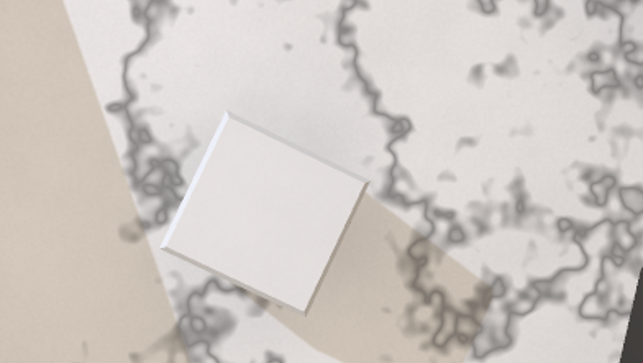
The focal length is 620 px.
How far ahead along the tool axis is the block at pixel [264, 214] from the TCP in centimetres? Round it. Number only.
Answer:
4
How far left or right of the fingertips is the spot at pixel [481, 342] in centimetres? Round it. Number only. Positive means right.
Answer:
+5
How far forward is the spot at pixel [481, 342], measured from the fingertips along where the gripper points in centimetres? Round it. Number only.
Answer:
6
